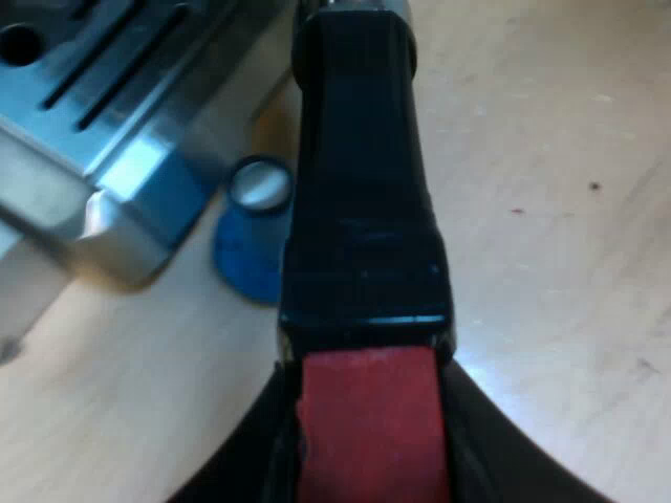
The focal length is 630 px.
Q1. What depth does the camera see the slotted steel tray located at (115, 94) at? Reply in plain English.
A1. The depth is 9.2 in.

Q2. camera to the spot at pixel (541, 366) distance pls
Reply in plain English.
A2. I'd say 10.6 in.

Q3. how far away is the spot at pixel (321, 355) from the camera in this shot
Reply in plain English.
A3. It's roughly 3.7 in from the lens.

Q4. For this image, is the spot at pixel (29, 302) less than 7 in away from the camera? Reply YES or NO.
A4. NO.

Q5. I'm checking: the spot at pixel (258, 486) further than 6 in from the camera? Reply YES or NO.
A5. NO.

